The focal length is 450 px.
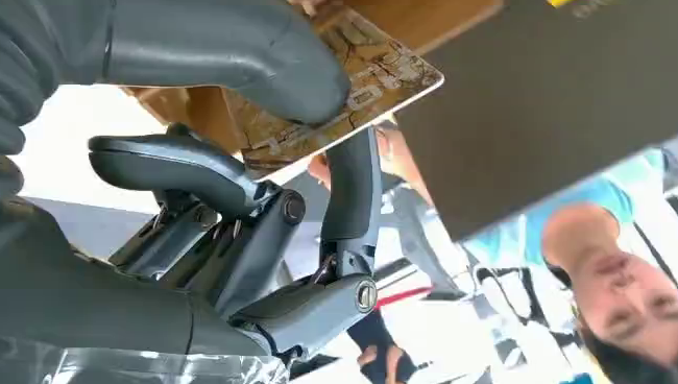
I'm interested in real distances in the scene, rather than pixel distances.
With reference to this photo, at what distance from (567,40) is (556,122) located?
0.065 metres

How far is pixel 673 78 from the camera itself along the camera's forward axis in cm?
26.8

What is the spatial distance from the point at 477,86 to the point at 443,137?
44mm

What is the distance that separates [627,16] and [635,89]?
5.8cm

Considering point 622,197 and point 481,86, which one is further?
point 622,197

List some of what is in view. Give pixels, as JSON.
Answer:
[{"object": "card", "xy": [350, 85]}]

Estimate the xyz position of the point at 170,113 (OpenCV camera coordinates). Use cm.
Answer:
(-9.7, -4.6, 25.9)

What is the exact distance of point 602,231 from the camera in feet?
2.447

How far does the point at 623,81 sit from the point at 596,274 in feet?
1.648

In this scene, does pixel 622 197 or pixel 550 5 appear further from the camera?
pixel 622 197

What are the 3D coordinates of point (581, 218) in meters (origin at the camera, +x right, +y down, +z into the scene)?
(0.414, 0.045, 0.769)

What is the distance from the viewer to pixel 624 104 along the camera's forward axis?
10.82 inches

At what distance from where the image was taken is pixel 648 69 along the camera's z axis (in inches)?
10.87

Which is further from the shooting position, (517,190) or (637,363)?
(637,363)

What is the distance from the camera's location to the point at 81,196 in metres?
0.500

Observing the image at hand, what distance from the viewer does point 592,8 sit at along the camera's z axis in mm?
310

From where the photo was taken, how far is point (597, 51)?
0.296 meters

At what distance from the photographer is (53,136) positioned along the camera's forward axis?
0.396 metres
